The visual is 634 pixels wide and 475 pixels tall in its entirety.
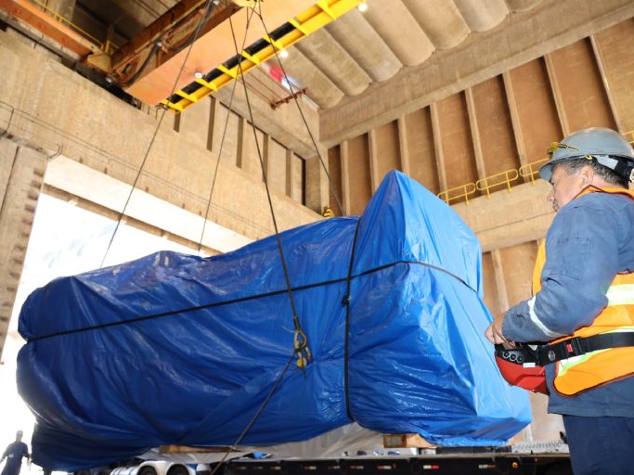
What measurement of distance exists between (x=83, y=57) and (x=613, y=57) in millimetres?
10692

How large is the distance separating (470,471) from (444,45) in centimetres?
1091

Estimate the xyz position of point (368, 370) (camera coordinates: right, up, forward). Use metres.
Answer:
(0.31, -0.79, 3.04)

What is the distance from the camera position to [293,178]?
1404 centimetres

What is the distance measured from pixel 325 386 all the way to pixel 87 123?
7.15 m

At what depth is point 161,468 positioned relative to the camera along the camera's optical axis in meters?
6.41

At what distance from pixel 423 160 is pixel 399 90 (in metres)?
1.96

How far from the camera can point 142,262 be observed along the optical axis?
4.44 meters

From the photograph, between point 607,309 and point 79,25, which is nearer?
point 607,309

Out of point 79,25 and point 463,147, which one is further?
point 463,147

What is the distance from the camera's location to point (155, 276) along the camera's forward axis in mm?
4165

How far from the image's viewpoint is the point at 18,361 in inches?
184

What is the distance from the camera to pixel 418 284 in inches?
121

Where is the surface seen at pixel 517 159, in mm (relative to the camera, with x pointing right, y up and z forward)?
(4590, 1795, 11744)

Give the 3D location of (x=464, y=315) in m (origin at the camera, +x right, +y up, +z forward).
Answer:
(0.94, -0.50, 3.28)

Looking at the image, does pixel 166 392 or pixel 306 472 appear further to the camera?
pixel 306 472

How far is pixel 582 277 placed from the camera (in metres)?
1.61

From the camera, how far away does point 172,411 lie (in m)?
3.69

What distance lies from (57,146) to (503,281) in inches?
359

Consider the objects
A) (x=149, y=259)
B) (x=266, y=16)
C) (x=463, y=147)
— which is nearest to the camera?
(x=149, y=259)

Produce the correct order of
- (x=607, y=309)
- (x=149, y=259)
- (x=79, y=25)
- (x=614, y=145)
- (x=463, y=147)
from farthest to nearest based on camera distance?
(x=463, y=147) → (x=79, y=25) → (x=149, y=259) → (x=614, y=145) → (x=607, y=309)

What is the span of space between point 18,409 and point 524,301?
57.7ft

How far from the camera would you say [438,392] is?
297 cm
